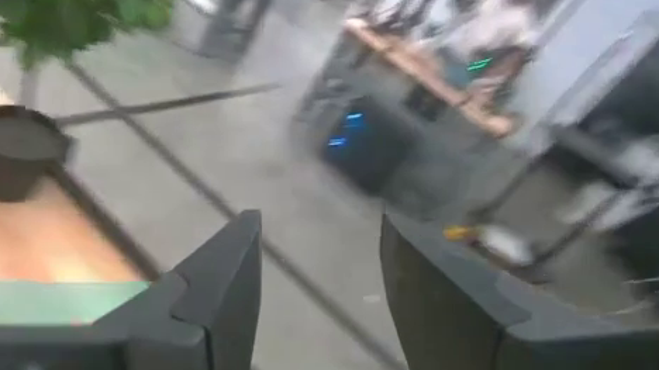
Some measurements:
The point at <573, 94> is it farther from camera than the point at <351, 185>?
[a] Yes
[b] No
a
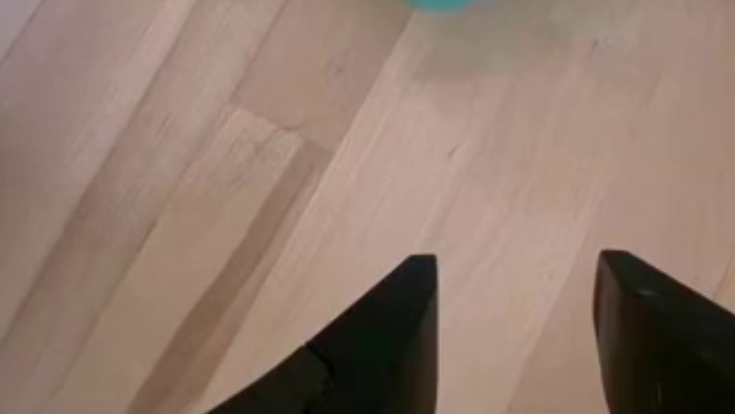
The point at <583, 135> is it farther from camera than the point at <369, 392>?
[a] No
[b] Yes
b
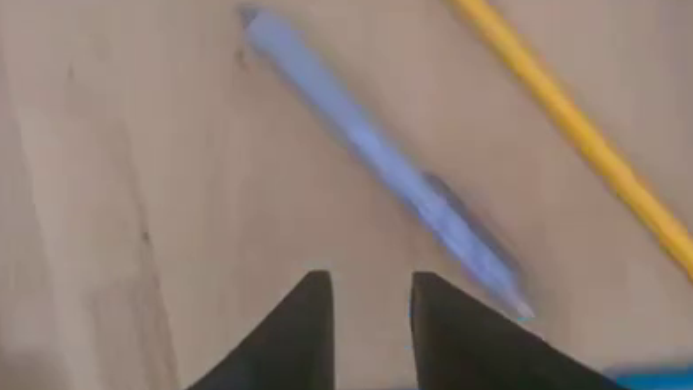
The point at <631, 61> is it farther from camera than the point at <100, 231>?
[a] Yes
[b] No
b
